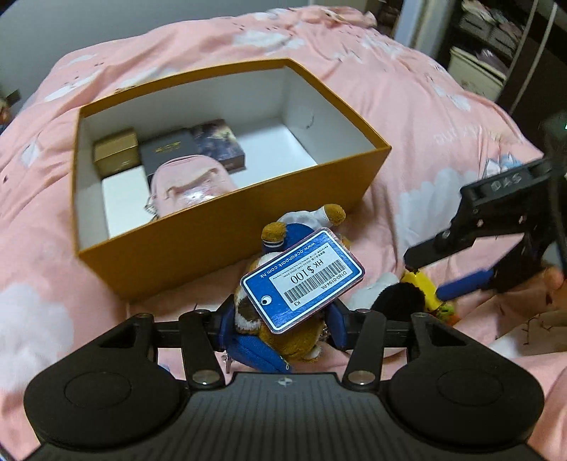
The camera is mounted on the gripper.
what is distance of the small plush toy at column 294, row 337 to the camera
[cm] 12.8 cm.
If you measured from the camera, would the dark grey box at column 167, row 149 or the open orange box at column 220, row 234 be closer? The open orange box.
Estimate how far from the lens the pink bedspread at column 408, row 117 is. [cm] 31.4 cm.
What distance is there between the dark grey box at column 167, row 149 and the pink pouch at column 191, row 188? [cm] 10.0 cm.
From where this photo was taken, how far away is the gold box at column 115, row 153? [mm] 251 mm.
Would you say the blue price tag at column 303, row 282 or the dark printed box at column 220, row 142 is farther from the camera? The dark printed box.
